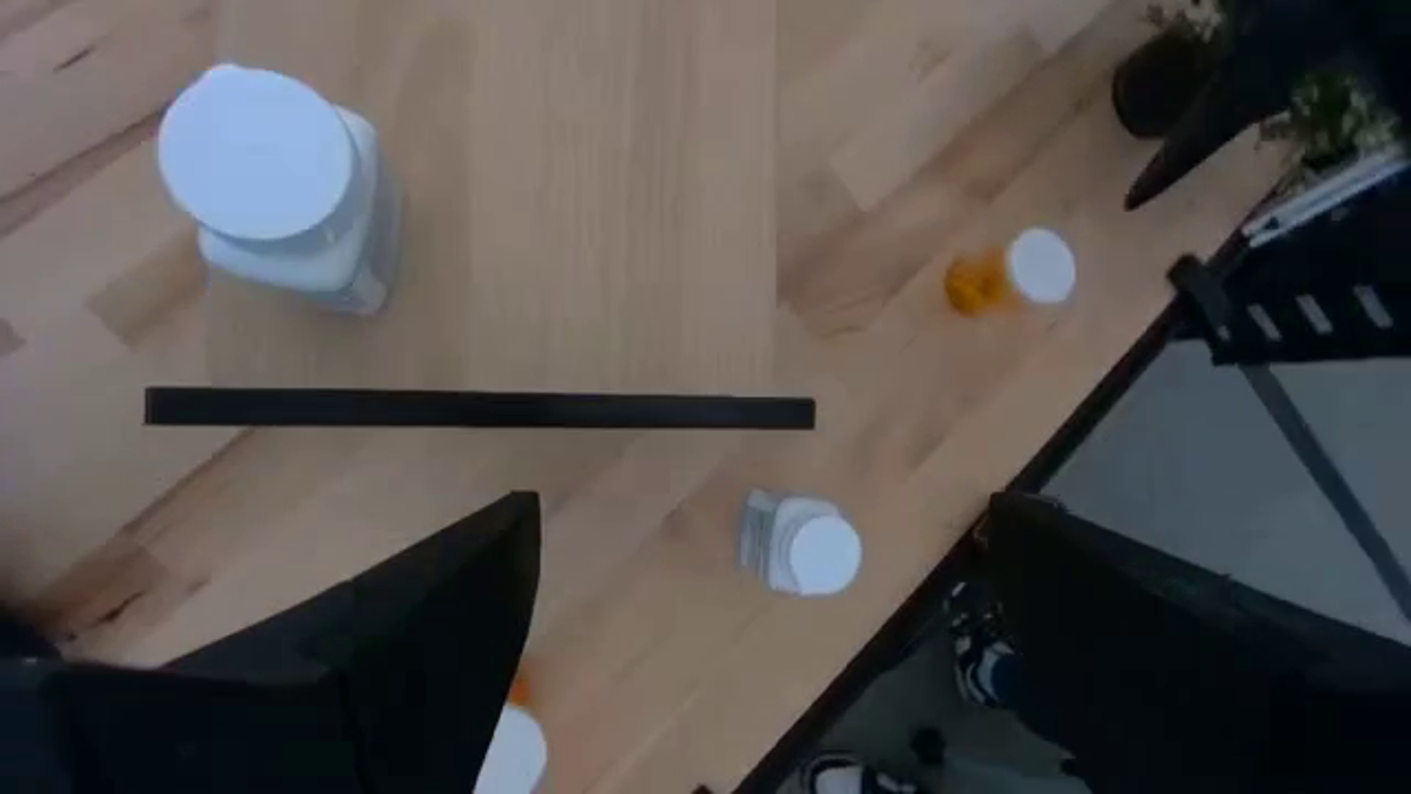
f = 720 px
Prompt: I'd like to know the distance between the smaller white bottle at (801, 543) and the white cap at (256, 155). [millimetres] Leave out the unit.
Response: 274

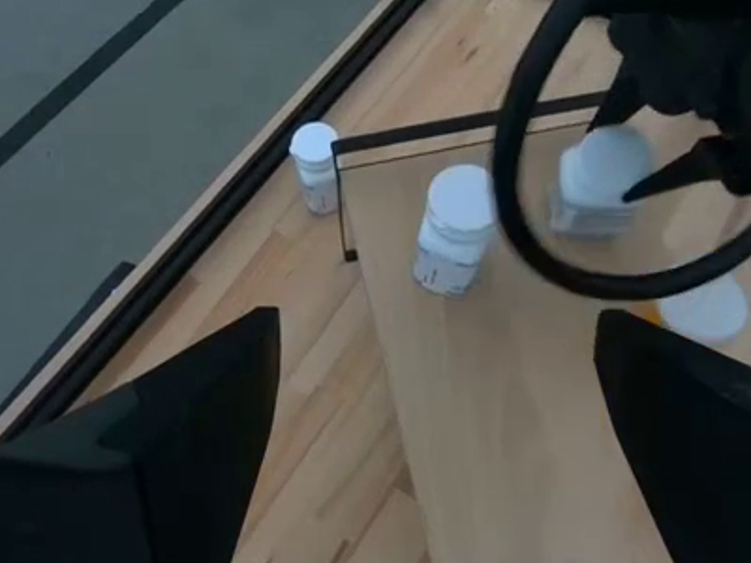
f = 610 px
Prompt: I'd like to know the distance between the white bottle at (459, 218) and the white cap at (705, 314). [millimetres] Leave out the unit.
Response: 132

